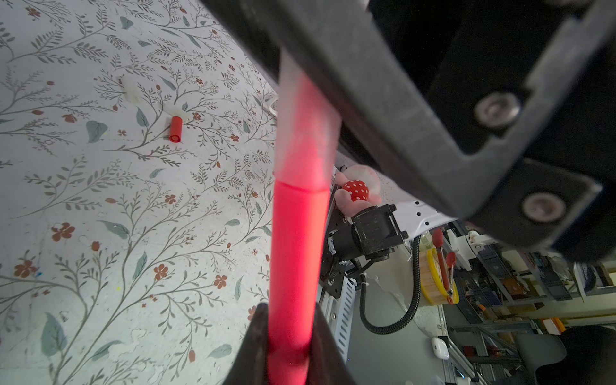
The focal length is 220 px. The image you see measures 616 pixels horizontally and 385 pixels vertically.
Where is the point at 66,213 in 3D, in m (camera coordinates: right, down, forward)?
(-0.225, 0.022, 0.217)

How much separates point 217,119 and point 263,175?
0.433ft

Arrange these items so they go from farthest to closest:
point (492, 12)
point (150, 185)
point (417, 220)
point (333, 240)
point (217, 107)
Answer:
point (333, 240) → point (217, 107) → point (417, 220) → point (150, 185) → point (492, 12)

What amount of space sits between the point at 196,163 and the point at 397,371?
560mm

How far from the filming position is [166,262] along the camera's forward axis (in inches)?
10.13

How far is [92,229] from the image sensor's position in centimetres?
22.5

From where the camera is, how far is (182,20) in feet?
1.554

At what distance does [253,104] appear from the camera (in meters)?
0.519

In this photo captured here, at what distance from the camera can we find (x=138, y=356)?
0.684 feet

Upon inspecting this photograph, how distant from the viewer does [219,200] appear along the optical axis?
343mm

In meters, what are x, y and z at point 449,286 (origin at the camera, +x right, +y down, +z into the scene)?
(0.492, 0.279, 0.665)

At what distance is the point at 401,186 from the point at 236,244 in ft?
0.980

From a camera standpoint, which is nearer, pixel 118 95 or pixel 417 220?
pixel 118 95

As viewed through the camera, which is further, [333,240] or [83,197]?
[333,240]

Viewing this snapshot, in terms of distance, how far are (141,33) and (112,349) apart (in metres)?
0.447

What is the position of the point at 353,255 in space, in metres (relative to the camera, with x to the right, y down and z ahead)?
(0.127, 0.124, 0.436)

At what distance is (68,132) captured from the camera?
24.7cm

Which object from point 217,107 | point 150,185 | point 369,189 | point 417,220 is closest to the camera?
point 150,185

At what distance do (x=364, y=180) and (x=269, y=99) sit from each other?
333 mm

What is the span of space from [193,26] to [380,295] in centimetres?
74.2

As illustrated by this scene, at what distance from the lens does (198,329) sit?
25.1cm

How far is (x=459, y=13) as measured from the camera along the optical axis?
57 millimetres

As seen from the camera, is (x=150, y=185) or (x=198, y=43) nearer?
(x=150, y=185)
